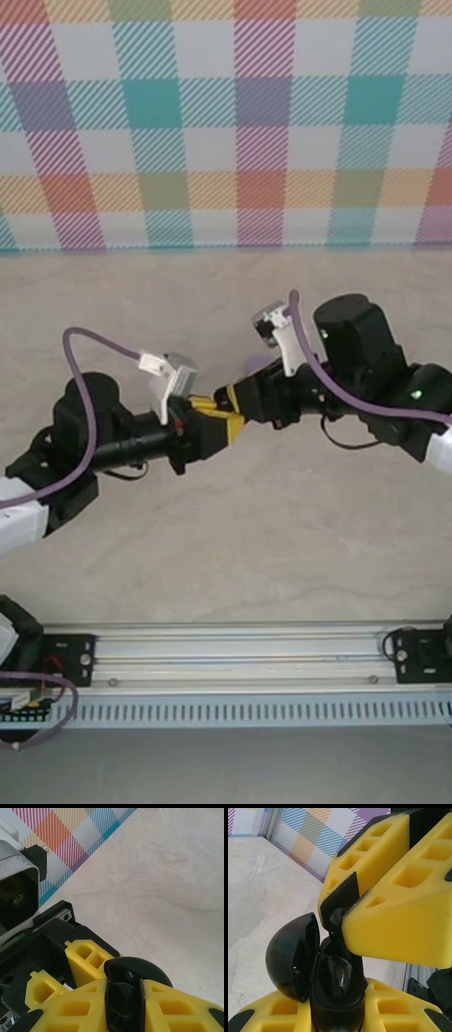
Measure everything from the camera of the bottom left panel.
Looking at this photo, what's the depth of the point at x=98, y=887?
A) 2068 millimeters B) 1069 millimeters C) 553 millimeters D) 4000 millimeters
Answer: C)
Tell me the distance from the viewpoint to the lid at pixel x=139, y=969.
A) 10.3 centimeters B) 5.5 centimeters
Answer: A)
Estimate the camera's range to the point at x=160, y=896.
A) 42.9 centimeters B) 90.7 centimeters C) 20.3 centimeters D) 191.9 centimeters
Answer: A)
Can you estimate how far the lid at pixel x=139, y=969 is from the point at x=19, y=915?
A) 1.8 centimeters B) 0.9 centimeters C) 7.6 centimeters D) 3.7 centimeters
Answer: C)
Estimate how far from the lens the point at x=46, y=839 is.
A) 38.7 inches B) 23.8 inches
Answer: B)
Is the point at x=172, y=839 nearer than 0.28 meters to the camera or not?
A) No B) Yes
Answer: A)
